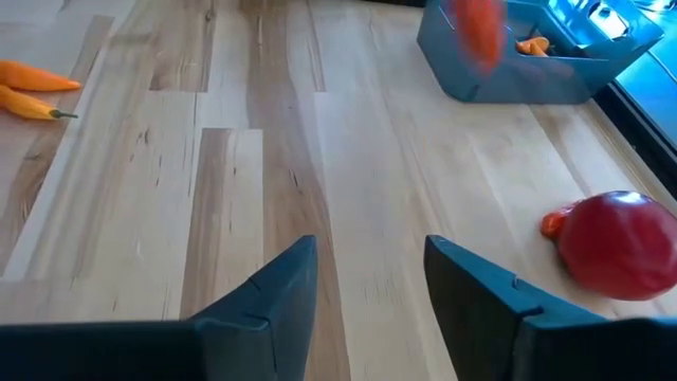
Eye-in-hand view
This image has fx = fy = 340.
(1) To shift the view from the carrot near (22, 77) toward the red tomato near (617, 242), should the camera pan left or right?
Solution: Right.
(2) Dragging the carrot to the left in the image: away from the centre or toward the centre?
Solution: Away from the centre.
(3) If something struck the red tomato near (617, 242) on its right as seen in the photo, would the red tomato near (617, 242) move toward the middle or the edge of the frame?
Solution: The middle.
